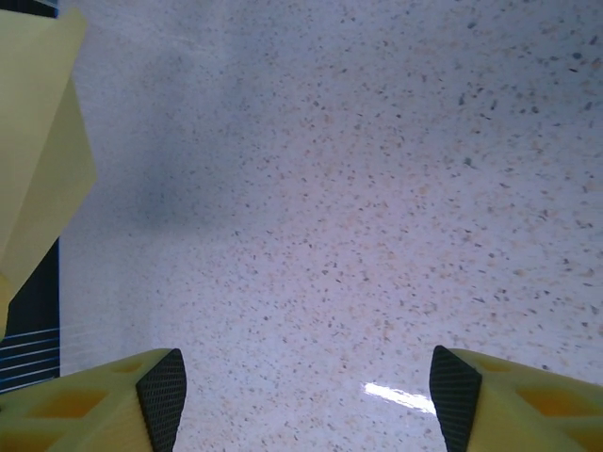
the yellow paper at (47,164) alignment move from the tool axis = left: 158 mm and up: 10 mm
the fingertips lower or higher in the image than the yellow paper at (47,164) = lower
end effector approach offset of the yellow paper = 149 mm
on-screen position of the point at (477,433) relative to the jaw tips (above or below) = below
